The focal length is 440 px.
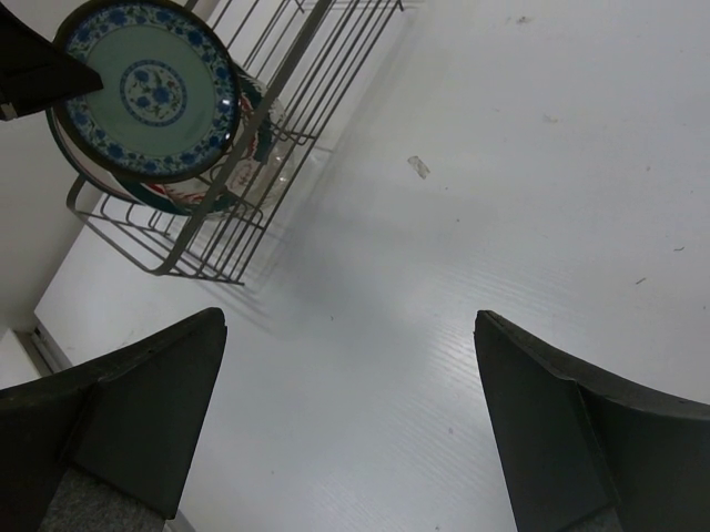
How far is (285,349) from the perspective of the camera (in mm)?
405

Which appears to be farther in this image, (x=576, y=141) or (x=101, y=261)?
(x=101, y=261)

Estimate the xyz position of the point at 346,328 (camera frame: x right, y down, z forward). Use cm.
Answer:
(-1.6, 5.7, 37.9)

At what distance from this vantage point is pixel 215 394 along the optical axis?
1.404 feet

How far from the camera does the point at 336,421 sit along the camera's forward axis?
35.2cm

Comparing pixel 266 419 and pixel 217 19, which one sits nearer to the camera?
pixel 266 419

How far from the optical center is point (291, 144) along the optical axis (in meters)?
0.501

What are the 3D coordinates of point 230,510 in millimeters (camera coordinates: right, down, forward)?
(-116, 214, 373)

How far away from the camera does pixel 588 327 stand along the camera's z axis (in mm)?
284

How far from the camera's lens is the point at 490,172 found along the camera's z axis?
1.188ft

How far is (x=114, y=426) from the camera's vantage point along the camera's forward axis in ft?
0.279

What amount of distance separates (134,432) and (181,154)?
13.81 inches

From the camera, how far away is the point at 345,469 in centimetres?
33.4

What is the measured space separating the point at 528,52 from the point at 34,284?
2.537 ft

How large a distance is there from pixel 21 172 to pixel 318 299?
54.4 cm

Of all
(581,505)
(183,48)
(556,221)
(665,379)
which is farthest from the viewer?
(183,48)

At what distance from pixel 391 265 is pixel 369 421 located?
0.425 ft
